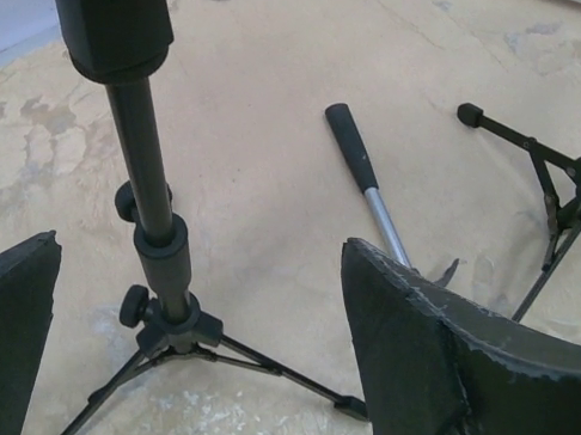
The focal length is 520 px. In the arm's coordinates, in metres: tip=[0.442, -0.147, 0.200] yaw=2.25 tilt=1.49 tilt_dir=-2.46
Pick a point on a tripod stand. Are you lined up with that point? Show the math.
Tripod stand: pixel (151, 196)
Where the gripper would land if it went straight down: (217, 400)
Offset right in the image ≈ -0.014 m
Offset up in the image ≈ 0.014 m
Image right, in the arm's axes = (cos(yaw), sin(yaw)) = (cos(2.25), sin(2.25)) = (-0.628, 0.778)
Image up, in the arm's axes = (-sin(yaw), cos(yaw)) = (-0.778, -0.628)
Move = offset right × image right + offset up × image up = -0.014 × (-0.628, 0.778) + 0.014 × (-0.778, -0.628) = (-0.002, -0.020) m
Target = tip + move = (0.442, -0.147) + (-0.002, -0.020) = (0.440, -0.167) m
Length of the move = √((-0.002)² + (-0.020)²) = 0.02010 m
Lined up (within 0.02 m)? 0.02010 ≥ 0.02, so no
